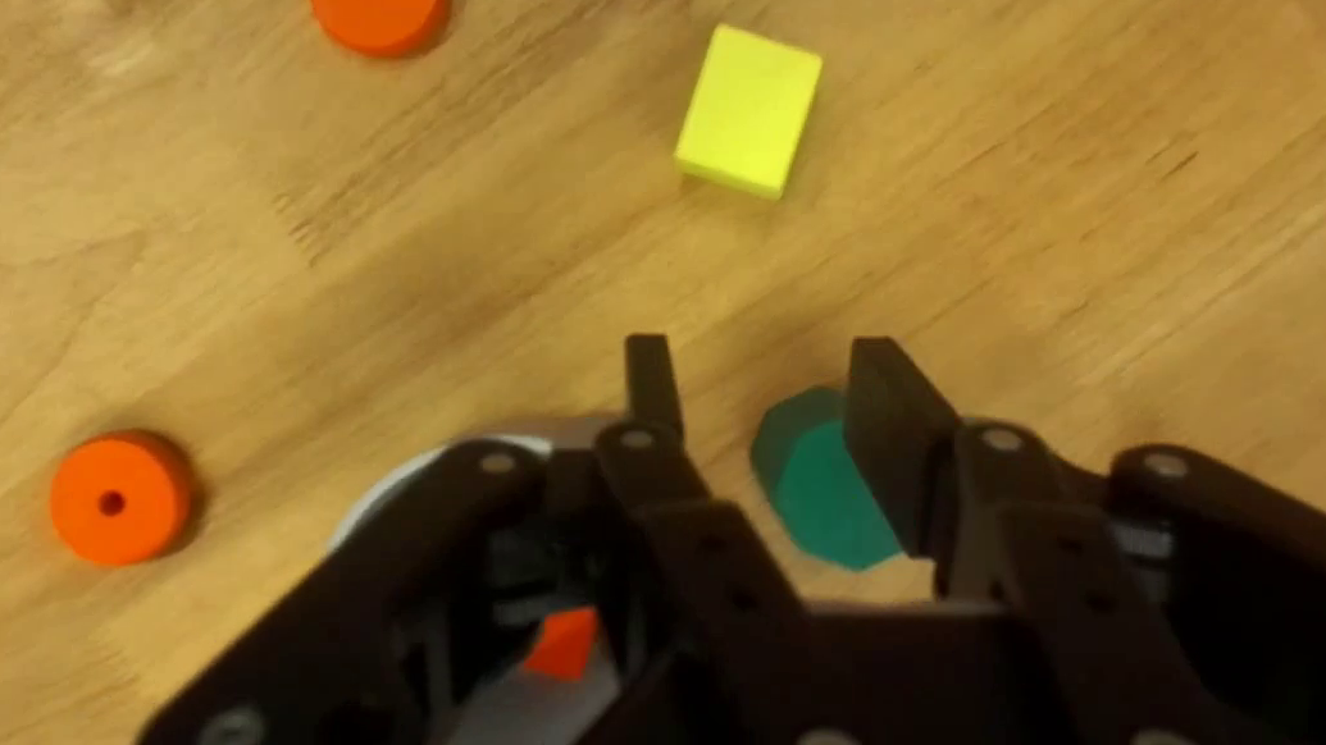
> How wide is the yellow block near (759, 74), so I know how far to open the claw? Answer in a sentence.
Edge to edge, the yellow block near (759, 74) spans 2.8 centimetres.
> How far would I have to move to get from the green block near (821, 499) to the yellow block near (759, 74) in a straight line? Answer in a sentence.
The 3D distance between the green block near (821, 499) and the yellow block near (759, 74) comes to 10.5 centimetres.
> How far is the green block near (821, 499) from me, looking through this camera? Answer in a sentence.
The image puts the green block near (821, 499) at a depth of 22.7 centimetres.
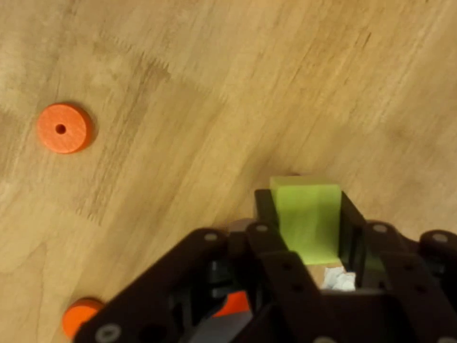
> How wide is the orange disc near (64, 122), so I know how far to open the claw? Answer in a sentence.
Edge to edge, the orange disc near (64, 122) spans 3.8 centimetres.
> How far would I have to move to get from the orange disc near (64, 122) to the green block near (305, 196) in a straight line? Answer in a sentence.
The 3D distance between the orange disc near (64, 122) and the green block near (305, 196) comes to 18.8 centimetres.
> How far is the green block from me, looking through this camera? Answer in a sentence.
The image puts the green block at a depth of 14.8 centimetres.
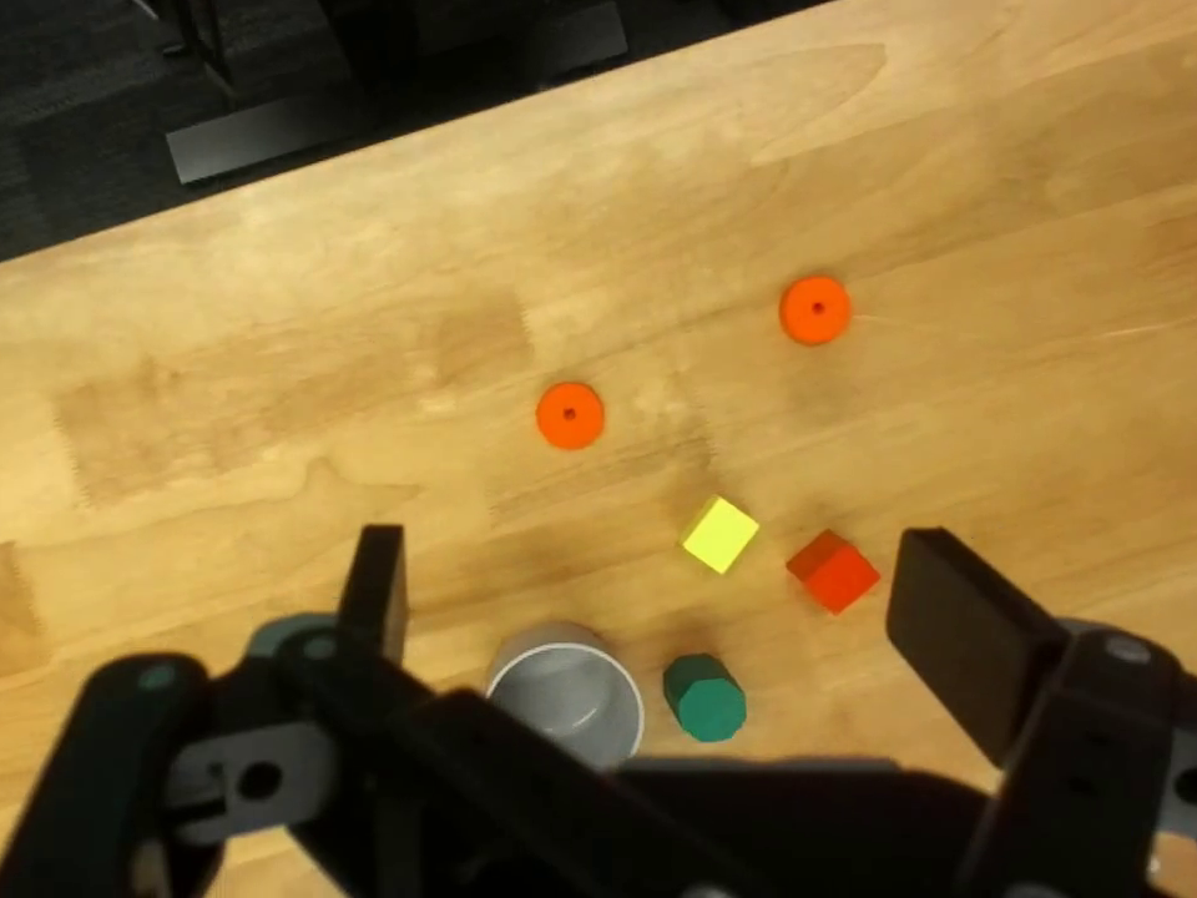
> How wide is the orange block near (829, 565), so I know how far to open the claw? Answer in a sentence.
Edge to edge, the orange block near (829, 565) spans 3.8 centimetres.
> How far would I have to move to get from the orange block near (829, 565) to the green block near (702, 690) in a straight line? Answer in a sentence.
The 3D distance between the orange block near (829, 565) and the green block near (702, 690) comes to 9.7 centimetres.
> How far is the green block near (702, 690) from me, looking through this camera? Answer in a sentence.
The image puts the green block near (702, 690) at a depth of 50.1 centimetres.
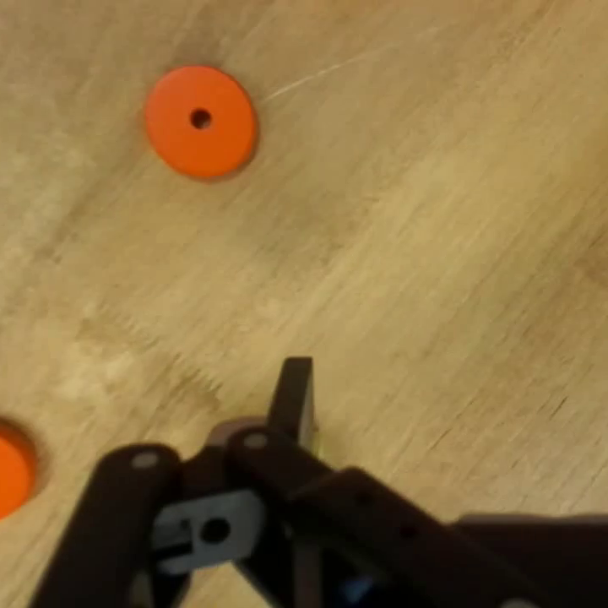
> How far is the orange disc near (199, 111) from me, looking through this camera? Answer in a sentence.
The image puts the orange disc near (199, 111) at a depth of 21.1 centimetres.
